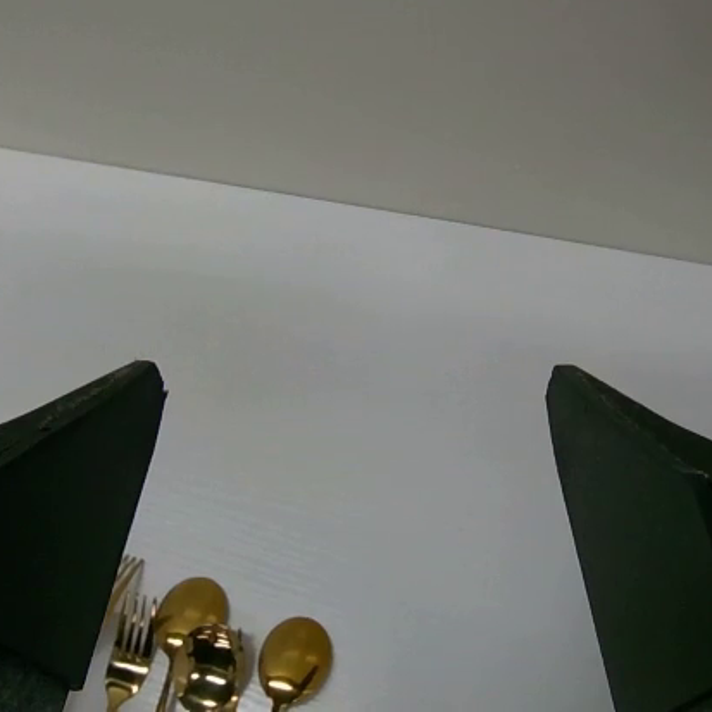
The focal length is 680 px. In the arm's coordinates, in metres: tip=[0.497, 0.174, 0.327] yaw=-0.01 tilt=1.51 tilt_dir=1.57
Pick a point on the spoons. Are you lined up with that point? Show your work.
Spoons: pixel (224, 661)
Where the gripper would land, going straight down: (398, 635)
Offset right in the picture ≈ -0.096 m
Offset up in the picture ≈ -0.017 m
Picture right, in the arm's axes = (cos(yaw), sin(yaw)) = (cos(-0.01), sin(-0.01)) = (1.000, -0.010)
Picture up, in the arm's axes = (-sin(yaw), cos(yaw)) = (0.010, 1.000)
Move = offset right * picture right + offset up * picture up = -0.096 * (1.000, -0.010) + (-0.017) * (0.010, 1.000) = (-0.096, -0.016) m
Target = tip + move = (0.497, 0.174) + (-0.096, -0.016) = (0.401, 0.158) m
Length of the move = sqrt((-0.096)^2 + (-0.016)^2) = 0.097 m
Lined up (within 0.02 m)? 0.097 >= 0.02, so no
